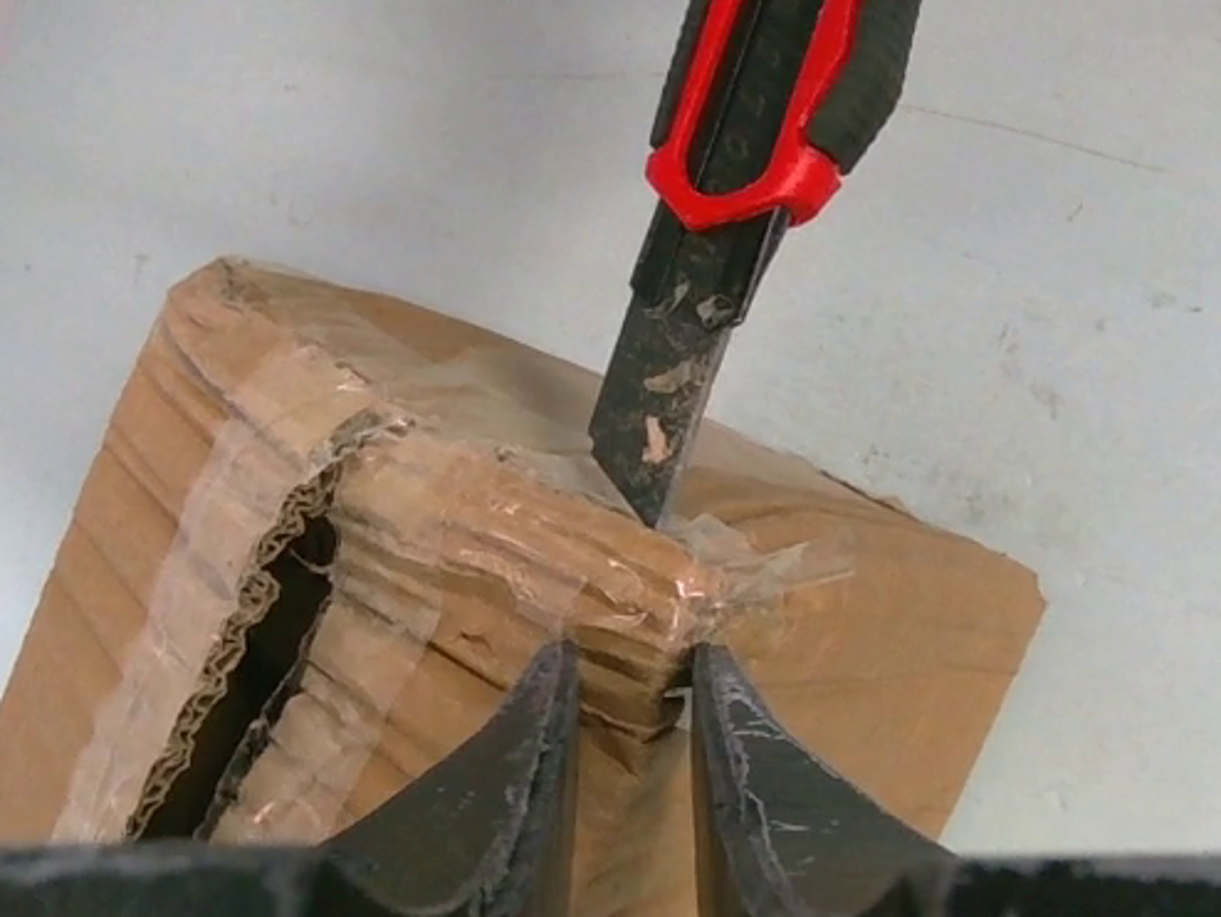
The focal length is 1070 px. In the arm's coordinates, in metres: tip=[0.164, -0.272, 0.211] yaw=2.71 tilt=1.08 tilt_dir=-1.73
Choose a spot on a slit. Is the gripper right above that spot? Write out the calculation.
Slit: pixel (248, 661)
Where the gripper would land: (637, 667)
Error right in the image ≈ -0.069 m
Error up in the image ≈ 0.001 m
Image right, in the arm's axes = (cos(yaw), sin(yaw)) = (cos(2.71), sin(2.71)) = (-0.908, 0.418)
Image up, in the arm's axes = (-sin(yaw), cos(yaw)) = (-0.418, -0.908)
Move = error right * image right + error up * image up = -0.069 * (-0.908, 0.418) + 0.001 * (-0.418, -0.908) = (0.062, -0.030) m
Target = tip + move = (0.164, -0.272) + (0.062, -0.030) = (0.226, -0.302) m
Distance to move = sqrt(0.062^2 + (-0.030)^2) = 0.069 m
Lined up (within 0.02 m)? 0.069 >= 0.02, so no
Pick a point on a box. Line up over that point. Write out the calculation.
Box: pixel (849, 651)
Where the gripper would land: (637, 667)
Error right in the image ≈ 0.015 m
Error up in the image ≈ 0.004 m
Image right, in the arm's axes = (cos(yaw), sin(yaw)) = (cos(2.71), sin(2.71)) = (-0.908, 0.418)
Image up, in the arm's axes = (-sin(yaw), cos(yaw)) = (-0.418, -0.908)
Move = error right * image right + error up * image up = 0.015 * (-0.908, 0.418) + 0.004 * (-0.418, -0.908) = (-0.015, 0.003) m
Target = tip + move = (0.164, -0.272) + (-0.015, 0.003) = (0.149, -0.269) m
Distance to move = sqrt((-0.015)^2 + 0.003^2) = 0.015 m
Lined up to begin with (within 0.02 m)? 0.015 < 0.02, so yes
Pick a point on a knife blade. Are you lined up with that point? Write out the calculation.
Knife blade: pixel (648, 431)
Where the gripper would land: (637, 667)
Error right in the image ≈ -0.001 m
Error up in the image ≈ 0.035 m
Image right, in the arm's axes = (cos(yaw), sin(yaw)) = (cos(2.71), sin(2.71)) = (-0.908, 0.418)
Image up, in the arm's axes = (-sin(yaw), cos(yaw)) = (-0.418, -0.908)
Move = error right * image right + error up * image up = -0.001 * (-0.908, 0.418) + 0.035 * (-0.418, -0.908) = (-0.014, -0.032) m
Target = tip + move = (0.164, -0.272) + (-0.014, -0.032) = (0.150, -0.304) m
Distance to move = sqrt((-0.014)^2 + (-0.032)^2) = 0.035 m
Lined up (within 0.02 m)? 0.035 >= 0.02, so no
